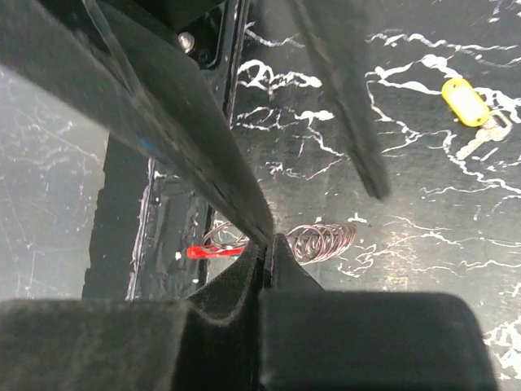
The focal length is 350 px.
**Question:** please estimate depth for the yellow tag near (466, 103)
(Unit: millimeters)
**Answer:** About 305 mm

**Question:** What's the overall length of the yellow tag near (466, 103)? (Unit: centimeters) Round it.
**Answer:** About 5 cm

